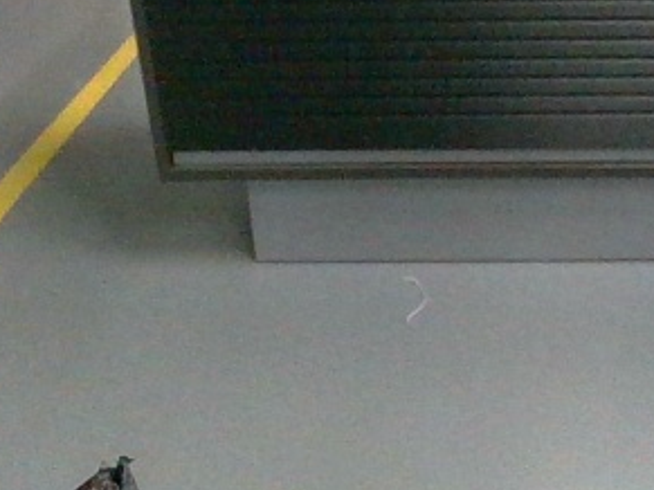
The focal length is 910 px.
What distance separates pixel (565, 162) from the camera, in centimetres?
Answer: 104.4 centimeters
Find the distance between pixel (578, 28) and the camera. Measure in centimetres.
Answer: 96.7 centimeters
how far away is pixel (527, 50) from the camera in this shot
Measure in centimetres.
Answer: 98.5 centimeters
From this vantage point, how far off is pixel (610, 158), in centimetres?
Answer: 103.7 centimeters
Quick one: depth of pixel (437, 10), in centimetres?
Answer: 97.4 centimeters
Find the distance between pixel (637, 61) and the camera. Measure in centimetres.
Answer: 97.7 centimeters
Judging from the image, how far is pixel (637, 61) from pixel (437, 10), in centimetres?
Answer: 23.0 centimeters
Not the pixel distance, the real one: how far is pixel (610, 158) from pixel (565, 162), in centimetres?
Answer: 5.3 centimeters
